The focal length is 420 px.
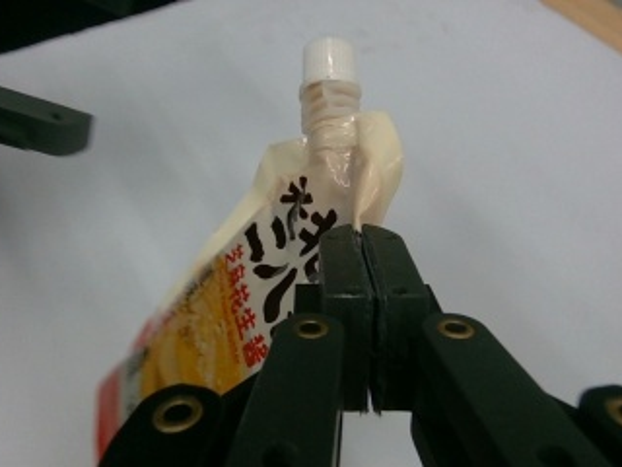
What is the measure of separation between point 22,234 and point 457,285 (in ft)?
0.770

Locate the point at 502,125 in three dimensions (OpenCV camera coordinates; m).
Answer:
(0.125, -0.070, 0.271)

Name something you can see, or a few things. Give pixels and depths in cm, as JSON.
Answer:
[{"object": "pouch", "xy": [298, 224], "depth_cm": 12.5}]

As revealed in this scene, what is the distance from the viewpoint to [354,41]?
31.6 cm

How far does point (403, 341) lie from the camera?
3.06 inches

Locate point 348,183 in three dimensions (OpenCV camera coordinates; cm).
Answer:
(1.0, -1.3, 10.9)

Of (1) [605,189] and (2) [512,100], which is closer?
(1) [605,189]

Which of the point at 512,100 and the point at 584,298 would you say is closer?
the point at 584,298

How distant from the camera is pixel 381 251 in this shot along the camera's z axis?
94mm

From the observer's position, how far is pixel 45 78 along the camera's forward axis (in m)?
0.297

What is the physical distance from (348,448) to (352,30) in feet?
0.946

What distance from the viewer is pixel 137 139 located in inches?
10.53

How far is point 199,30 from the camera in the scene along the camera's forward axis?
0.325 meters

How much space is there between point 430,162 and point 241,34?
0.587ft

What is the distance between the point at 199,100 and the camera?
285 mm

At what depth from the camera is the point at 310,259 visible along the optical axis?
0.397 feet

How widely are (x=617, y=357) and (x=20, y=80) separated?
0.397 meters

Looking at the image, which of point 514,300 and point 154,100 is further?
point 154,100
